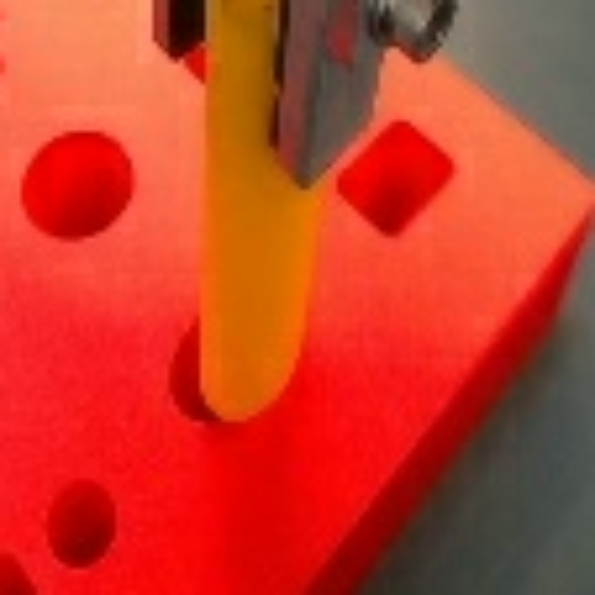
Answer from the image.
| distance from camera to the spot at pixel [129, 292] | 23.8 centimetres |
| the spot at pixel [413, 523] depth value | 26.7 centimetres |
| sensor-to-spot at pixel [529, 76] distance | 36.9 centimetres |
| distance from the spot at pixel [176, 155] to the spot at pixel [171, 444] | 8.0 centimetres |
